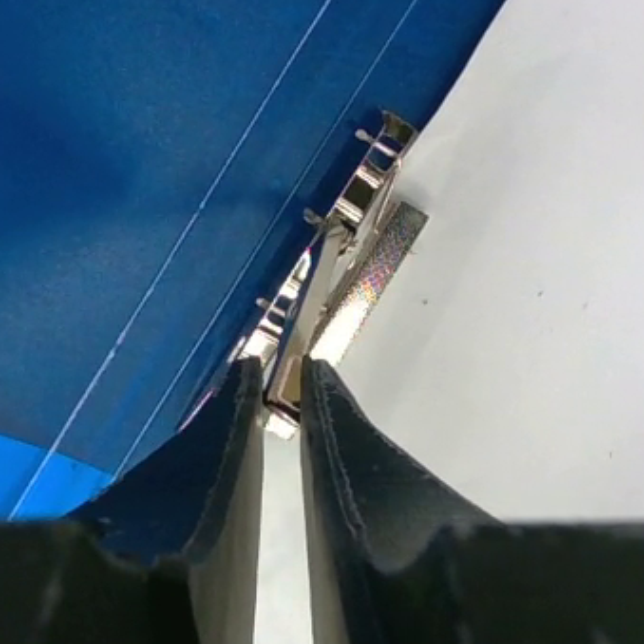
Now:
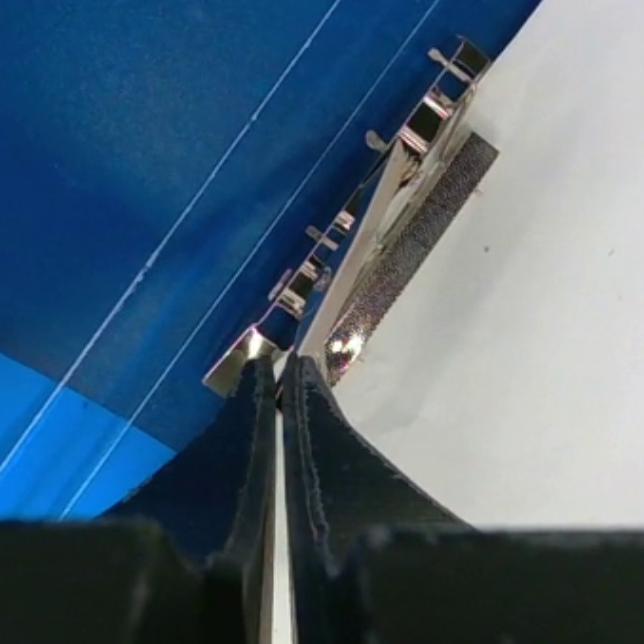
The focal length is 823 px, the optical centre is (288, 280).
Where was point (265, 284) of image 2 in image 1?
[224, 348]
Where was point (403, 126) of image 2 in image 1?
[339, 198]
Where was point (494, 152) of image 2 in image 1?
[424, 217]
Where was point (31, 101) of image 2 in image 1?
[3, 207]
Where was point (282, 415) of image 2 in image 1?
on the gripper
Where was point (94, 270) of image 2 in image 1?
[70, 350]
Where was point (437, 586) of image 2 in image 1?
on the gripper
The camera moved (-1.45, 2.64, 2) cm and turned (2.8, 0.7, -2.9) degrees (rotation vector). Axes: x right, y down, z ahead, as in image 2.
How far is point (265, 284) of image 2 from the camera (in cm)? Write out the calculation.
Same point in image 1: (224, 348)
Lens distortion: small
With the camera's turn undone = (224, 348) rotated by (-2.8, -0.7, 2.9) degrees = (209, 385)
Shift in y = 385 - 284 = 101 px
Pixels from centre = 385 - 280 = 105 px
Depth = (focal length · move down - pixels from centre · move ahead) / shift = (823 · 2.64 - 105 · 2) / 101 = (2172.72 - 210) / 101 = 1962.72 / 101 = 19.4 cm
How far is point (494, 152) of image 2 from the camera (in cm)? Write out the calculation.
Same point in image 1: (424, 217)
Lens distortion: small
With the camera's turn undone = (424, 217) rotated by (-2.8, -0.7, 2.9) degrees = (415, 264)
Shift in y = 264 - 152 = 112 px
Pixels from centre = 264 - 280 = -16 px
Depth = (focal length · move down - pixels from centre · move ahead) / shift = (823 · 2.64 - (-16) · 2) / 112 = (2172.72 - (-32)) / 112 = 2204.72 / 112 = 19.7 cm
